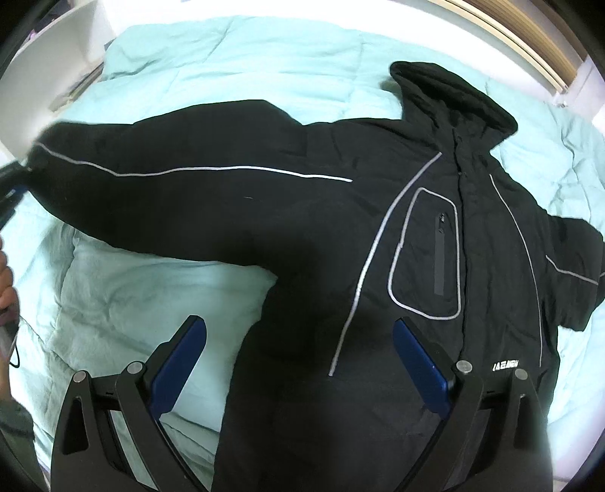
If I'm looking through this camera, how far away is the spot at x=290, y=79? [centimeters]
33.7 cm or so.
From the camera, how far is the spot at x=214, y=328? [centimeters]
Roughly 21.0 cm.
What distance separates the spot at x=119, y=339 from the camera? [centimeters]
The camera is 19.8 cm from the spot at x=119, y=339.
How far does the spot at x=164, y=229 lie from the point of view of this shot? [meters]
The spot at x=164, y=229 sits about 0.219 m away.
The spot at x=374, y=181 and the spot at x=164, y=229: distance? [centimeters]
Approximately 24.8 cm.
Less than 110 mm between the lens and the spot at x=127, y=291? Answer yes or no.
No
